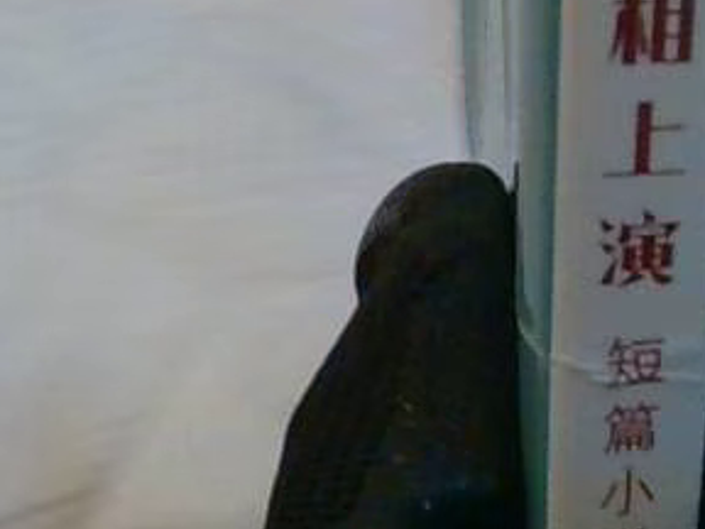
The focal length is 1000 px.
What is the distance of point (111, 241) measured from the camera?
14.34 inches

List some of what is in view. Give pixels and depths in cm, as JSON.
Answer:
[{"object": "book", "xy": [637, 113], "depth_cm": 5.5}]

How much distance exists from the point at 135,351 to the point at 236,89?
0.112m

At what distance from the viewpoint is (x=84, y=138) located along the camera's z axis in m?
0.392

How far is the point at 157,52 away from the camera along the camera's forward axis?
0.412 meters

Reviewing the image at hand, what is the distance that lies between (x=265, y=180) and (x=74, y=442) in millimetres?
107

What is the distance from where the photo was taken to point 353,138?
1.212 feet

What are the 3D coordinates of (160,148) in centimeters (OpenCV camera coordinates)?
(-7.1, -4.4, 38.4)

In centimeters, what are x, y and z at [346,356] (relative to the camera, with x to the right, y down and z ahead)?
(0.0, 0.6, 7.2)

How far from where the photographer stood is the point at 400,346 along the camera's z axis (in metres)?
0.069

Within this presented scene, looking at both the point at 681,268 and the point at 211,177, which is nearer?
the point at 681,268

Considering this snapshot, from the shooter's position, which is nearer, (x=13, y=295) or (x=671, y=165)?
(x=671, y=165)

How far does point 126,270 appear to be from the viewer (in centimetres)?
35.7

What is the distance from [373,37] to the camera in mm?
394

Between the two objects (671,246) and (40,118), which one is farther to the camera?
(40,118)

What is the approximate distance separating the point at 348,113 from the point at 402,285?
0.308m

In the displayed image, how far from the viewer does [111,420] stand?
33.4 cm
